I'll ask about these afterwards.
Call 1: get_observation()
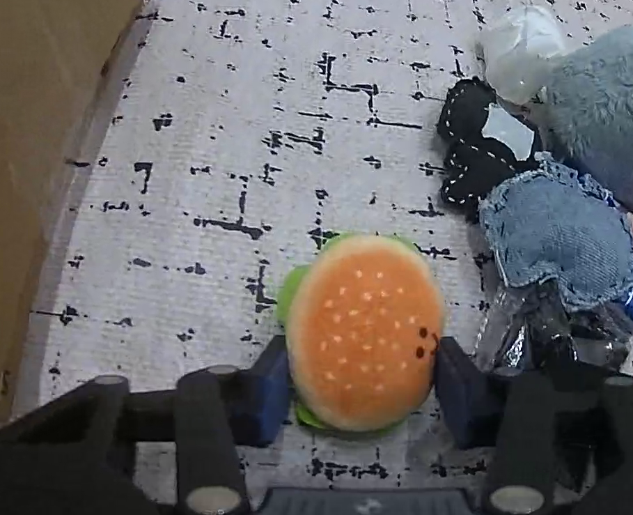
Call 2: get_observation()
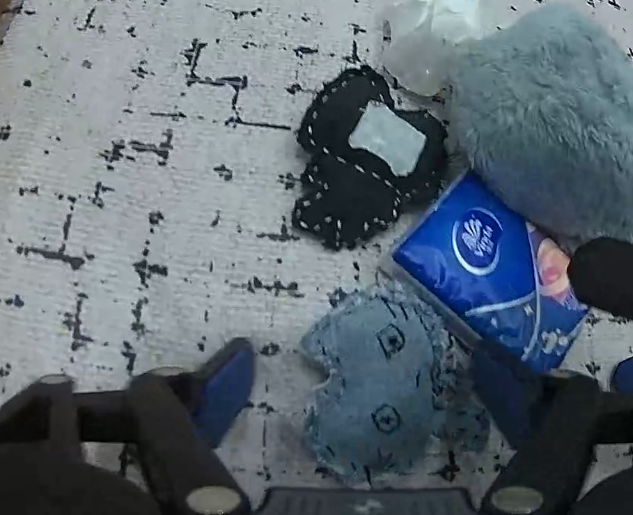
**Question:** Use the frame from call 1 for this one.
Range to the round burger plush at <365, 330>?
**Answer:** The distance between the lens and the round burger plush at <365, 330> is 135 millimetres.

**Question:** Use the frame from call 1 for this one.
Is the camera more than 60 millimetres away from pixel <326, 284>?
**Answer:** yes

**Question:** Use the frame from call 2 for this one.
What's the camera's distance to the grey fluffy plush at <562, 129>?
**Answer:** Relative to the camera, the grey fluffy plush at <562, 129> sits at a depth of 139 millimetres.

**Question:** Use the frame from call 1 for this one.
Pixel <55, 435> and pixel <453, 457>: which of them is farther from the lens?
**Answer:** Looking at pixel <55, 435> and pixel <453, 457>, the one further back is pixel <453, 457>.

